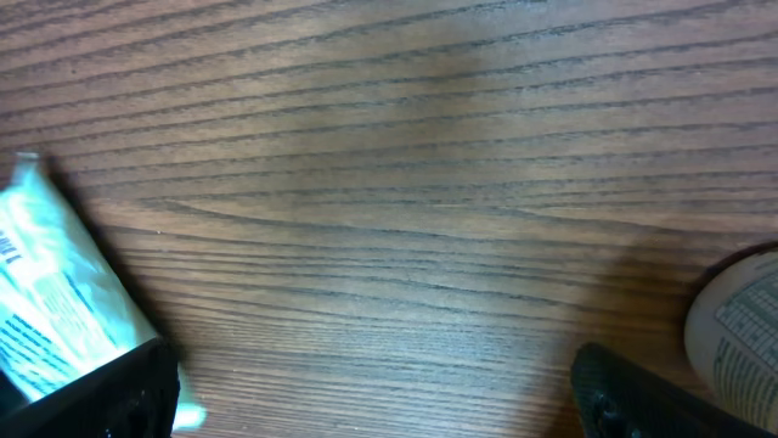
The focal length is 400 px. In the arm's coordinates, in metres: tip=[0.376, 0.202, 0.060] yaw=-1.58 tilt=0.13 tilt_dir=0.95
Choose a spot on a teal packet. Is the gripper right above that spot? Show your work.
Teal packet: at (74, 323)
Going straight down, the gripper lands at: (403, 247)
Offset right in the picture ≈ -0.138 m
Offset up in the picture ≈ -0.034 m
Picture right, in the arm's axes = (cos(yaw), sin(yaw)) = (cos(-1.58), sin(-1.58)) = (-0.009, -1.000)
Picture up, in the arm's axes = (-sin(yaw), cos(yaw)) = (1.000, -0.009)
Move = offset right × picture right + offset up × picture up = -0.138 × (-0.009, -1.000) + (-0.034) × (1.000, -0.009) = (-0.033, 0.138) m
Target = tip + move = (0.376, 0.202) + (-0.033, 0.138) = (0.343, 0.340) m
Length of the move = √((-0.033)² + 0.138²) = 0.142 m
Lined up (within 0.02 m)? 0.142 ≥ 0.02, so no
